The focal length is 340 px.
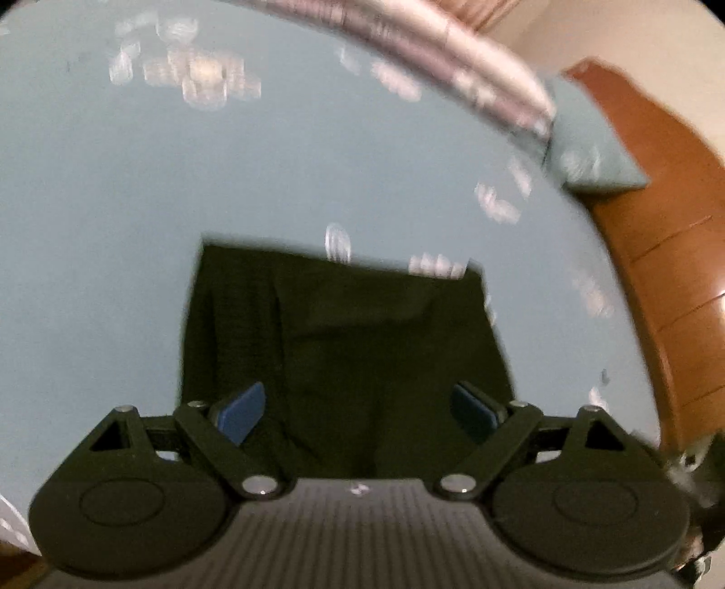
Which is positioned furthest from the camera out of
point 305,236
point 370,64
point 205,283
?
point 370,64

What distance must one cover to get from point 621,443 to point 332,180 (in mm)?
375

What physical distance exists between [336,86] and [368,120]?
0.339ft

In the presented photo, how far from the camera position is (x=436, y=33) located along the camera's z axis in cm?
71.7

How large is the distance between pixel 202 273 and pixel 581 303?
0.713 meters

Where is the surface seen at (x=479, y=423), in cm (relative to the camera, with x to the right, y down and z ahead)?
(4.2, 4.2, 10.9)

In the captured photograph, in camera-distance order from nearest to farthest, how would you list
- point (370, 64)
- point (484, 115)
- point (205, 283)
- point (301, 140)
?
point (205, 283) < point (301, 140) < point (370, 64) < point (484, 115)

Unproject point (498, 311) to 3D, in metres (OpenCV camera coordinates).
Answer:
(0.185, 0.007, 0.428)

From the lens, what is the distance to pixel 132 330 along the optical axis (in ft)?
0.649

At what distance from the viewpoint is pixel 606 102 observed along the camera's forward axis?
3.382 feet

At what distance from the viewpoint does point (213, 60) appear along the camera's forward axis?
1.253 ft

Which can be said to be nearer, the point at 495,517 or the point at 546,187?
the point at 495,517

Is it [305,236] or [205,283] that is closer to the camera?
[205,283]

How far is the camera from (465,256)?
44.4cm

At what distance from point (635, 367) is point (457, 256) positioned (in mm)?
724

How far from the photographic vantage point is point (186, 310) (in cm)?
22.1

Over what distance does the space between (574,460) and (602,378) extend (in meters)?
0.653

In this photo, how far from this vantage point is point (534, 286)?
1.709ft

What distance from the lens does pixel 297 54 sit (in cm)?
51.0

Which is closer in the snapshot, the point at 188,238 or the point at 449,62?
the point at 188,238

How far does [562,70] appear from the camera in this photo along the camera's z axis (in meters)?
1.391

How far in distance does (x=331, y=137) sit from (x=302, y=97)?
0.102 m

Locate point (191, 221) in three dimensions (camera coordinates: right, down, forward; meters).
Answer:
(-0.146, -0.072, 0.259)
